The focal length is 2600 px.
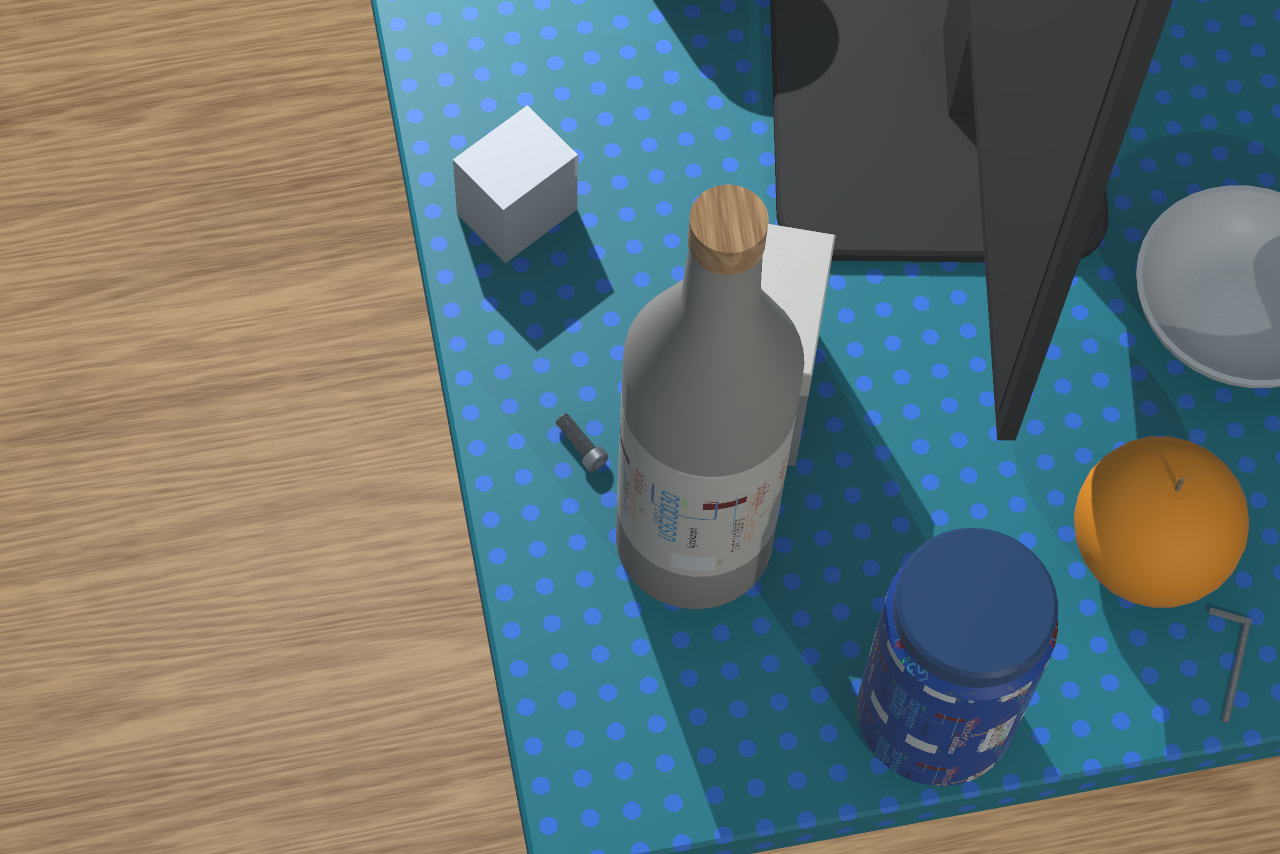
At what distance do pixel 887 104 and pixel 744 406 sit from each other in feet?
1.128

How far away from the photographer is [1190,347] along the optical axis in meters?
1.300

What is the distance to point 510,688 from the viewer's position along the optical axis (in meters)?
1.219

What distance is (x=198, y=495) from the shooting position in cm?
216.2

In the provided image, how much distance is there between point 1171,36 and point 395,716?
95.0 cm

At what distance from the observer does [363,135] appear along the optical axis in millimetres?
2320

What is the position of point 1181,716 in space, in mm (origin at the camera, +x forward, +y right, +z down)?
(1222, 254, 136)

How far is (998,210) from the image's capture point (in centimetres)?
112.5

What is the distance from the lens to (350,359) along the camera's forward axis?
2222 millimetres

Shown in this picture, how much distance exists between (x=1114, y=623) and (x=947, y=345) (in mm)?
166

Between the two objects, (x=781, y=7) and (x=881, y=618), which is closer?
(x=881, y=618)

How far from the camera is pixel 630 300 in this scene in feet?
4.303

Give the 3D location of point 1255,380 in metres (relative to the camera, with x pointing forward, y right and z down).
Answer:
(1.266, 0.300, -0.023)

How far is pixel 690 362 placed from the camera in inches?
41.28

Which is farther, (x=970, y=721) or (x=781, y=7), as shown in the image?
(x=781, y=7)

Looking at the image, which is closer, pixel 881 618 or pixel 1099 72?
pixel 1099 72

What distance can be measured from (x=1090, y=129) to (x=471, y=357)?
0.451m
